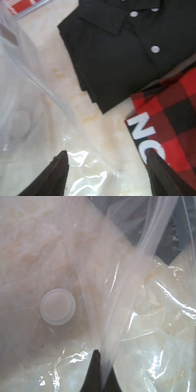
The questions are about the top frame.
Could you tell me the side and height adjustment to line the gripper up with the folded shirt at pixel (117,59)?

1 in right, then 2 in up.

what is distance of the folded shirt at pixel (117,59) to the camera

Approximately 8 in.

